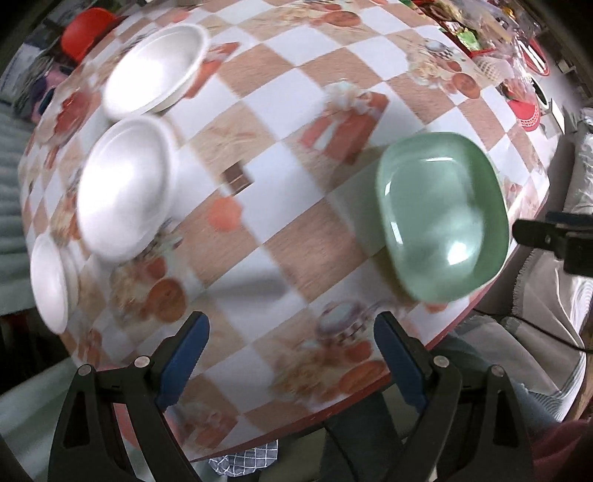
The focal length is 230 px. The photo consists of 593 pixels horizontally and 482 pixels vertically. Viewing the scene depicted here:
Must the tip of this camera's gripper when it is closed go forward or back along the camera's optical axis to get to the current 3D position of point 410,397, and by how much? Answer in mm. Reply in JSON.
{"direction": "back", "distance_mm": 68}

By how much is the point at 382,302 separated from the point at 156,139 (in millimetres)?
234

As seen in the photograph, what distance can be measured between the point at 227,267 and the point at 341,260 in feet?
0.309

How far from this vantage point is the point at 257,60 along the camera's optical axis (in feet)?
0.533

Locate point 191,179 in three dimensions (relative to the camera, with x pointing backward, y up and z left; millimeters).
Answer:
(-181, 66, 90)

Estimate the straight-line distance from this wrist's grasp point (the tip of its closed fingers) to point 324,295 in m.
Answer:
0.058

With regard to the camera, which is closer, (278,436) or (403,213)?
(403,213)

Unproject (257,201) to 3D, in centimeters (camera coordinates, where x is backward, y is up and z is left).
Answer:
(-17.8, 4.2, 2.8)

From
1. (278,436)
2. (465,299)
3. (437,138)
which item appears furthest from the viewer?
(278,436)

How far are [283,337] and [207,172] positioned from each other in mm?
158

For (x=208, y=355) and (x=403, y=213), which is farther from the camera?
(x=208, y=355)

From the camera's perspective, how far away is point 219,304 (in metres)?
0.190

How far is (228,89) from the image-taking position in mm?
169

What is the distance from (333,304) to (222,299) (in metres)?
0.095

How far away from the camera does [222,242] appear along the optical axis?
18.5 centimetres

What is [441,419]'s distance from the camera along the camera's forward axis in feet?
0.132

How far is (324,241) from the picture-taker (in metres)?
0.177

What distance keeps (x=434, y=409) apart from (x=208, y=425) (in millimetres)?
276

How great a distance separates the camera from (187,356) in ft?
0.262

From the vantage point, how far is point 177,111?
0.175 meters

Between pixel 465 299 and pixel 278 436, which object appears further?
pixel 278 436

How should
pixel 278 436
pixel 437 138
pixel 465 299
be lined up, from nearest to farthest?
pixel 437 138, pixel 465 299, pixel 278 436

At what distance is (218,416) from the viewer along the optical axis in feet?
0.675

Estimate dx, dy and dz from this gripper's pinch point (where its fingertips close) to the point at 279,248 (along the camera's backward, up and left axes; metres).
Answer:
(-0.050, 0.038, 0.010)

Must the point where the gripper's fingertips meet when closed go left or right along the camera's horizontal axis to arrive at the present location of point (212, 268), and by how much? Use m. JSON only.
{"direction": "left", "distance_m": 0.069}

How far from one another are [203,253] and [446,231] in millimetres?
213

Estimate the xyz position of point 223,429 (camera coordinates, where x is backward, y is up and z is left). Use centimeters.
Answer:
(-20.8, -21.3, 8.3)
